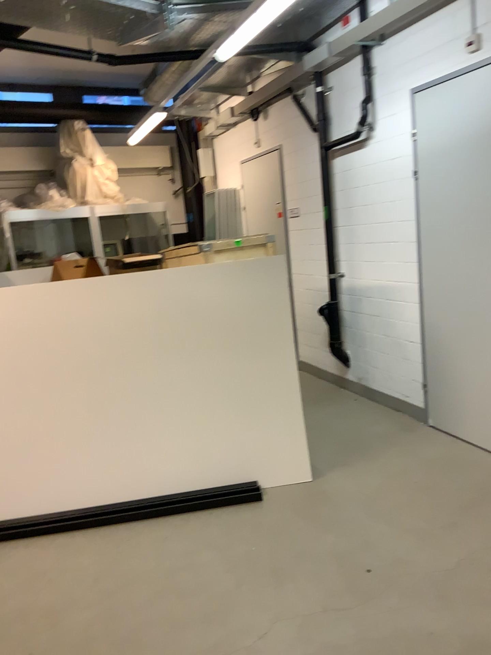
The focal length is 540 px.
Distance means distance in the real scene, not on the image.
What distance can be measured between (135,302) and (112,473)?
104 cm

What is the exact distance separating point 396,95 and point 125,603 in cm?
356

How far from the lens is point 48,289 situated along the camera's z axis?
325 cm

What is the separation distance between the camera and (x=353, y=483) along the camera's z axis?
3.22 metres

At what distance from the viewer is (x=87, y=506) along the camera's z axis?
125 inches

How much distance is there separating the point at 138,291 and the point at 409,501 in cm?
194

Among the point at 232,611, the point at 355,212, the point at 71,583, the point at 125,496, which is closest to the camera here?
the point at 232,611

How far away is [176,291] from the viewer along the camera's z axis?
128 inches

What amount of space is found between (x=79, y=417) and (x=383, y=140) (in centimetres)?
286

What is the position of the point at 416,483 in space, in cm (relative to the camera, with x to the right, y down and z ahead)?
(100, 94, 314)

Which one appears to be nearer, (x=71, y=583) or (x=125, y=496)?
(x=71, y=583)

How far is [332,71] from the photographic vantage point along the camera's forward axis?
4441 mm

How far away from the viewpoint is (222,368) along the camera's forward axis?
3.31 metres

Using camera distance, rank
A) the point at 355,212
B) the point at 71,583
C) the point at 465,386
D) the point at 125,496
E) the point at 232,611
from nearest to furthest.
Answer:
the point at 232,611 < the point at 71,583 < the point at 125,496 < the point at 465,386 < the point at 355,212

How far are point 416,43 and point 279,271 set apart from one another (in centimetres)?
177

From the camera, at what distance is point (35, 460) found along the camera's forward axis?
3.23m

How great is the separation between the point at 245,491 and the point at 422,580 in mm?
1145

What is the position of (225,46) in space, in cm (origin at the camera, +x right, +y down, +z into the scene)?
(-13, -180, 357)

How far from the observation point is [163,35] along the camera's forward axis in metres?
3.60

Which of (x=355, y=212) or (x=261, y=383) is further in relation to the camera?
(x=355, y=212)

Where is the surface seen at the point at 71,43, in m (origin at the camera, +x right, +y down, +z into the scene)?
(-1.12, -1.79, 3.51)

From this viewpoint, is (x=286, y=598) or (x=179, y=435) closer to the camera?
(x=286, y=598)

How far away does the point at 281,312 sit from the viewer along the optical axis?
330 cm
